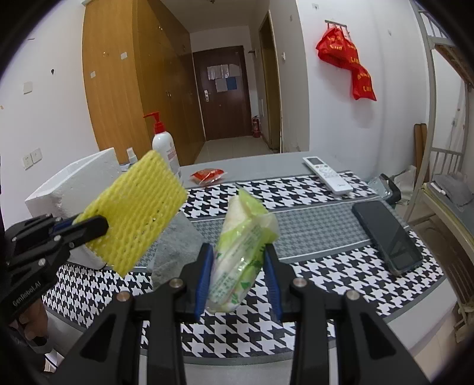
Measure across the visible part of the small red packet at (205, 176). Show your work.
Real size ~ 8.0 cm
Opposite edges: (193, 180), (223, 171)
Size in the image = sqrt((223 - 193)**2 + (180 - 171)**2) = 31 px
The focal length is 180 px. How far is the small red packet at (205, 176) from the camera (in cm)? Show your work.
Depth = focal length * real size / size in the image = 180 * 8.0 / 31 = 46.5 cm
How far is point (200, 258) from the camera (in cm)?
9.9
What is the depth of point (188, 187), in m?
0.44
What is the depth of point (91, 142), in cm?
117.6
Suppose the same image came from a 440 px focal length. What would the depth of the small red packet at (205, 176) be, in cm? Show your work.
Depth = focal length * real size / size in the image = 440 * 8.0 / 31 = 113.5 cm
